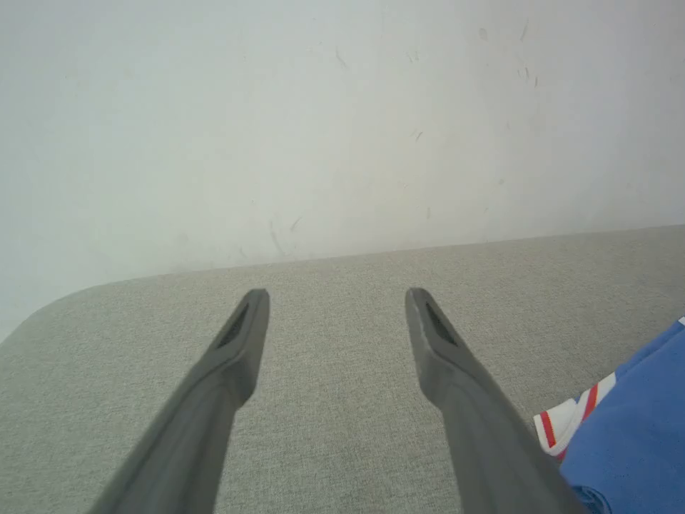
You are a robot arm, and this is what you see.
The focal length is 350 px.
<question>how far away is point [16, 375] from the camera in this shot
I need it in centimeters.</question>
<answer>31.2 cm</answer>
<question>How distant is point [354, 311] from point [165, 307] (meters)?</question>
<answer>0.205 m</answer>
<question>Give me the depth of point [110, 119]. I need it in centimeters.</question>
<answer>47.3 cm</answer>
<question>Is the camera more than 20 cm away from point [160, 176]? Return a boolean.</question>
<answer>true</answer>
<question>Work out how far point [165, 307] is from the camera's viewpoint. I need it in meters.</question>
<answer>0.379 m</answer>
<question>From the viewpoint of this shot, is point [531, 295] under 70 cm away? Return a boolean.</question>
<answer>true</answer>
